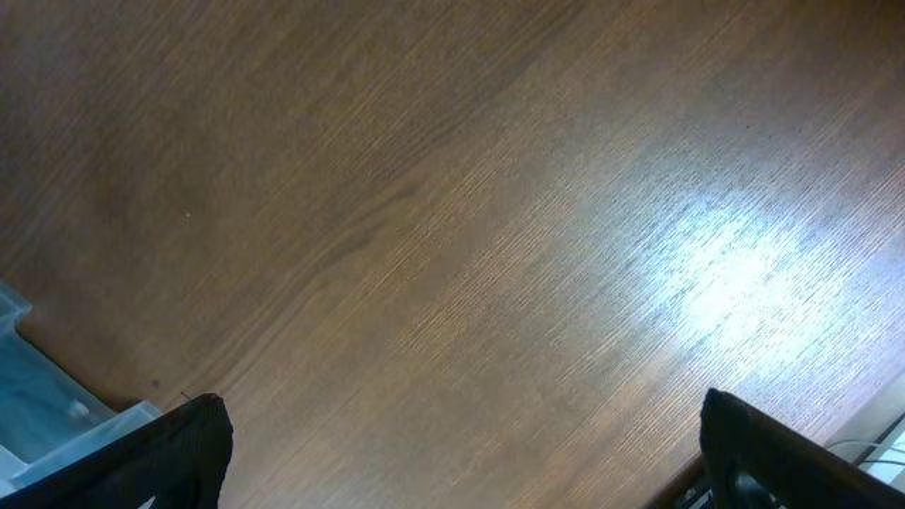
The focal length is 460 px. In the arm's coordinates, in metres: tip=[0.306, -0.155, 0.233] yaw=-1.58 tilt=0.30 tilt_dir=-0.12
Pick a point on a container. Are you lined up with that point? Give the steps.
Container: at (43, 416)
Where the gripper would land: (438, 257)
Error right in the image ≈ -0.293 m
Error up in the image ≈ -0.120 m
Image right, in the arm's axes = (cos(yaw), sin(yaw)) = (cos(-1.58), sin(-1.58)) = (-0.009, -1.000)
Image up, in the arm's axes = (-sin(yaw), cos(yaw)) = (1.000, -0.009)
Move = error right * image right + error up * image up = -0.293 * (-0.009, -1.000) + (-0.120) * (1.000, -0.009) = (-0.117, 0.294) m
New position = tip + move = (0.306, -0.155) + (-0.117, 0.294) = (0.189, 0.139) m
Length of the move = sqrt((-0.117)^2 + 0.294^2) = 0.316 m
Lined up (within 0.02 m)? 0.316 >= 0.02, so no
